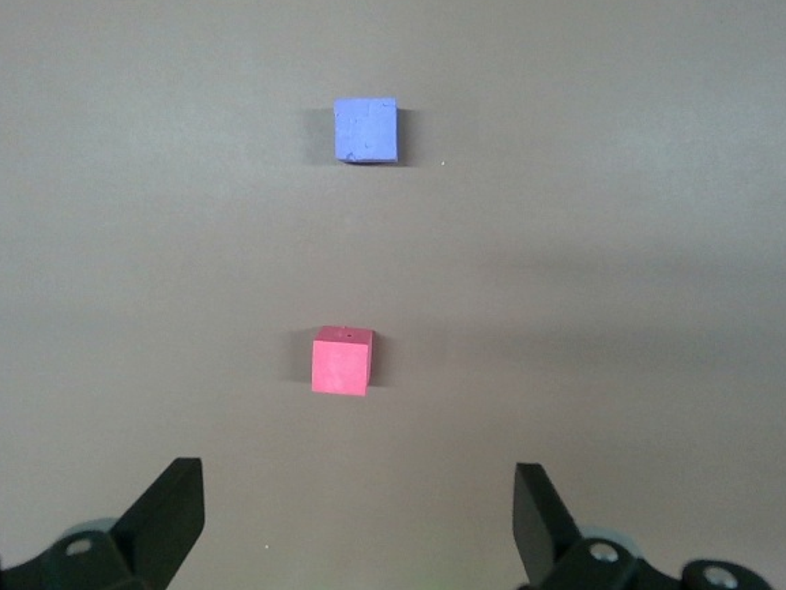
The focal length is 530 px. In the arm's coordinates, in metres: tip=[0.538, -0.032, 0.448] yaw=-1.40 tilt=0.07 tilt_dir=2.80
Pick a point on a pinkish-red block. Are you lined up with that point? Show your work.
Pinkish-red block: at (341, 348)
Where the gripper would land: (397, 288)
Error right in the image: about -0.059 m
Error up in the image: about -0.056 m
Image right, in the arm's axes = (cos(yaw), sin(yaw)) = (cos(-1.40), sin(-1.40)) = (0.170, -0.985)
Image up, in the arm's axes = (-sin(yaw), cos(yaw)) = (0.985, 0.170)
Move = error right * image right + error up * image up = -0.059 * (0.170, -0.985) + (-0.056) * (0.985, 0.170) = (-0.065, 0.049) m
New position = tip + move = (0.538, -0.032) + (-0.065, 0.049) = (0.473, 0.017) m
Length of the move = sqrt((-0.065)^2 + 0.049^2) = 0.081 m
Lined up (within 0.02 m)? 0.081 >= 0.02, so no
